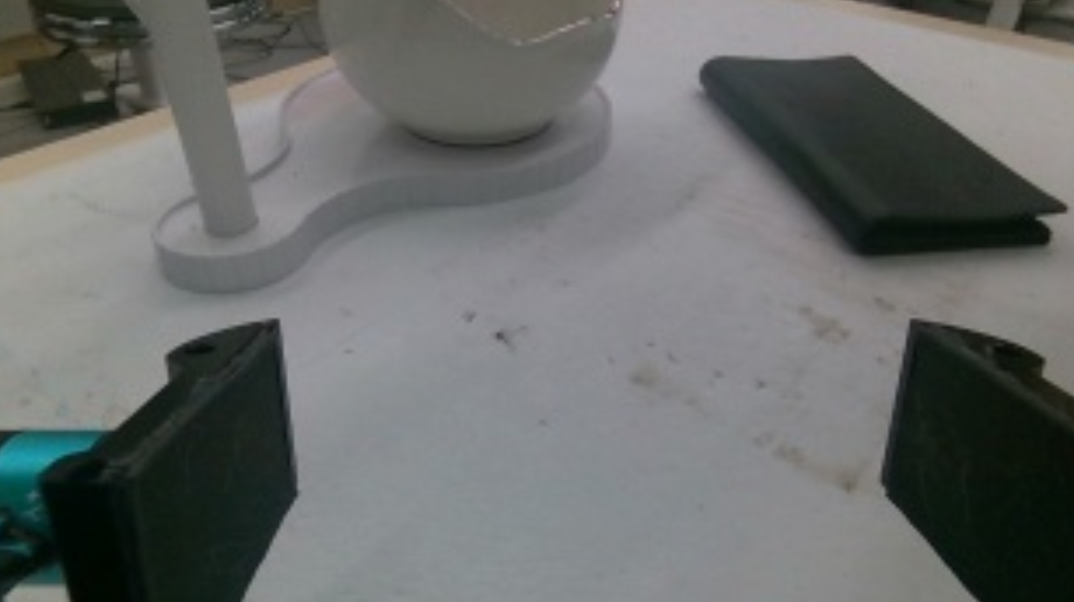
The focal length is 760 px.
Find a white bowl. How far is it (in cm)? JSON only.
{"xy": [463, 64], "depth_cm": 30.4}
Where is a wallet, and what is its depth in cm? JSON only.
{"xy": [900, 180], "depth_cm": 32.4}
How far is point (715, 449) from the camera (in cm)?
22.6
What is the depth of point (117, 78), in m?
1.946
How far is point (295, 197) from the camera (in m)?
0.313
